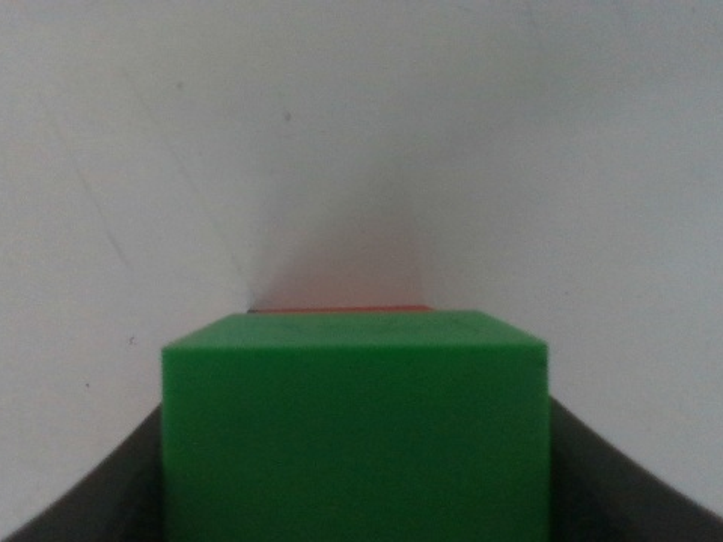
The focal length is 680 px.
Q1. Checking: how far is the spot at x=431, y=280 from my camera right now? [centimeters] Digits only.
A1. 18.7

Q2. From where this photo was taken, how far away is the spot at x=42, y=125? [centimeters] Digits only.
A2. 18.0

Q3. In this image, is the spot at x=243, y=274 over 10 centimetres away from the camera? Reply YES or NO.
A3. YES

Q4. How far back from the lens is the spot at x=652, y=200? [centimeters] Digits only.
A4. 19.0

Q5. How far is the spot at x=42, y=125 away from the spot at x=655, y=375? [centimeters] Digits only.
A5. 18.0

Q6. What's the 3D distance the spot at x=652, y=200 to the spot at x=15, y=288? [centimeters] Digits only.
A6. 17.4

